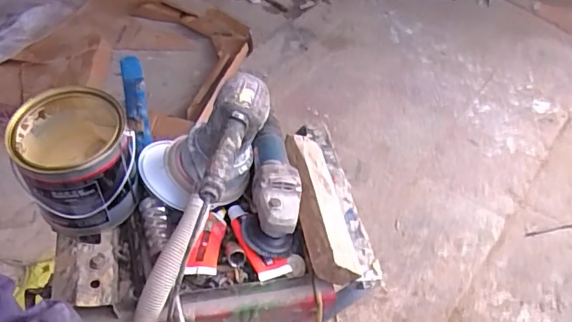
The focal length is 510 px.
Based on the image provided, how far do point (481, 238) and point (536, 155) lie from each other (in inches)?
22.09

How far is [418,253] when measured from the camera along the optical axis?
189.6 cm

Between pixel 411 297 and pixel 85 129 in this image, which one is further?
pixel 411 297

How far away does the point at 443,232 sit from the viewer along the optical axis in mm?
1943

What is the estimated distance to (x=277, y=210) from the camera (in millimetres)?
744

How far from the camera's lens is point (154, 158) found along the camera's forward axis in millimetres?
827

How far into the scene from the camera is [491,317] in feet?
5.58

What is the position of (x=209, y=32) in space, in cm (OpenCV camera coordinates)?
(-43.5, -72.3, 287.8)

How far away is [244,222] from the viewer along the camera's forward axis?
78.6 cm

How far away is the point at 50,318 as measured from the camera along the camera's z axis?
14.61 inches

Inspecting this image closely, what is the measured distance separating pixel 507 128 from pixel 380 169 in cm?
62.4

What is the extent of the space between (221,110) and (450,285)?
1323mm

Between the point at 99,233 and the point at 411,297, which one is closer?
the point at 99,233

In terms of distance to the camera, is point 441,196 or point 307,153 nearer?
point 307,153

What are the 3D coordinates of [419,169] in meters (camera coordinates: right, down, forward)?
(0.531, 0.035, 2.101)

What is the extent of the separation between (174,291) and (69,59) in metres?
2.39

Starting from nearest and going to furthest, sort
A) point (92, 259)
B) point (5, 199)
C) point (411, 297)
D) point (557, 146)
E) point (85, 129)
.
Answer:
1. point (92, 259)
2. point (85, 129)
3. point (411, 297)
4. point (5, 199)
5. point (557, 146)

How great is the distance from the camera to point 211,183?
0.64 metres

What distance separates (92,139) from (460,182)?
5.502 ft

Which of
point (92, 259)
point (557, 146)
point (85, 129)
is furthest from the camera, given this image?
point (557, 146)

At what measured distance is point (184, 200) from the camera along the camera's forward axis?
788 millimetres

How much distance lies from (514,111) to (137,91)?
6.597 feet

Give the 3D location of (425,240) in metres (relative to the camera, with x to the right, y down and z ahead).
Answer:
(0.513, 0.296, 1.933)
